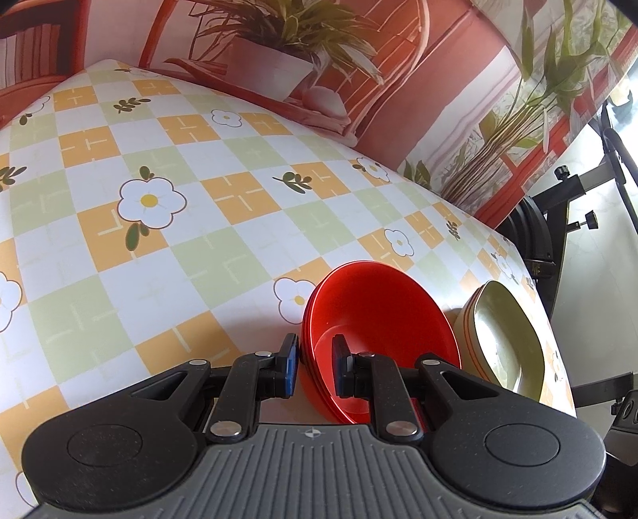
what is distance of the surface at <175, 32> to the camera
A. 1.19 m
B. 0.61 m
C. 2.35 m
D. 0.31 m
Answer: D. 0.31 m
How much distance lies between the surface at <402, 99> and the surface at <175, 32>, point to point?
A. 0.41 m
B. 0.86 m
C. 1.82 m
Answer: A. 0.41 m
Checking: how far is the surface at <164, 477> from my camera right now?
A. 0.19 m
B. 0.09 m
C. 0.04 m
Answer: C. 0.04 m
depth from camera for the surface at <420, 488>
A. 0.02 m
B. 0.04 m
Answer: B. 0.04 m
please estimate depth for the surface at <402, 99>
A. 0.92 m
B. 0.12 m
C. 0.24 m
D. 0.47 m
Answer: D. 0.47 m
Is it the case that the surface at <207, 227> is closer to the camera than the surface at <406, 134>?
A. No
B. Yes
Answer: B. Yes
